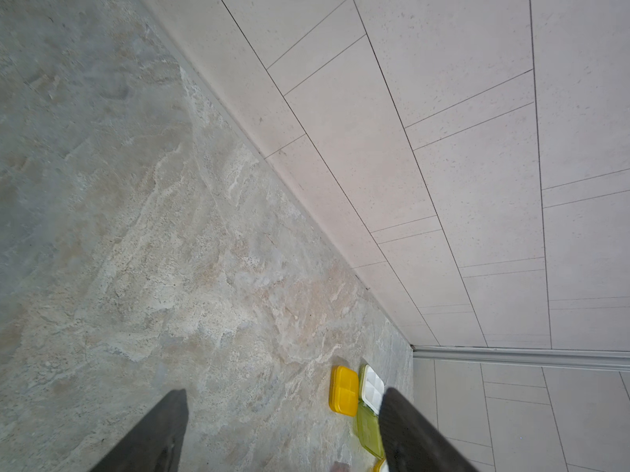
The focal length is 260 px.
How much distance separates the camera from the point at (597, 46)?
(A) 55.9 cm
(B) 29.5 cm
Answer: B
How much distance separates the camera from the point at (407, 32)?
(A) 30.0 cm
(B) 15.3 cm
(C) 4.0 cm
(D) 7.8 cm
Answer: A
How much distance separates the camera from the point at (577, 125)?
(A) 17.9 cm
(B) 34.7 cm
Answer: B
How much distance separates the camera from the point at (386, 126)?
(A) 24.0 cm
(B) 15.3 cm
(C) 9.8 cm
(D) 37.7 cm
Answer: D
